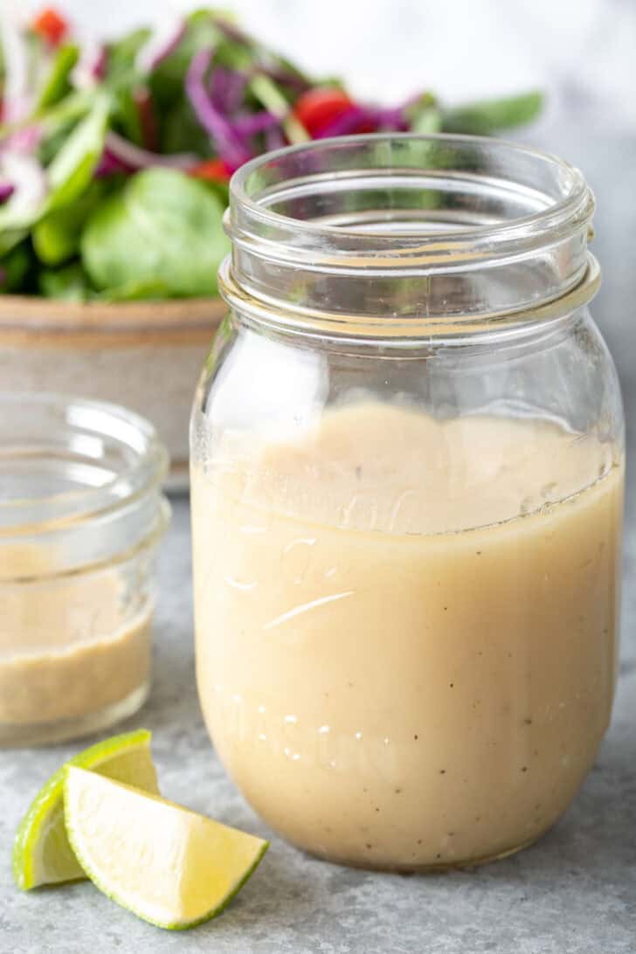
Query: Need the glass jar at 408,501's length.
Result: 133mm
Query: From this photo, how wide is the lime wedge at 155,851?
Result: 22mm
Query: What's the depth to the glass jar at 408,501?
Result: 414mm
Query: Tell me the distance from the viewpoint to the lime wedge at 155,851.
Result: 434mm
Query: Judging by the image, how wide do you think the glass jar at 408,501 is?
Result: 77mm
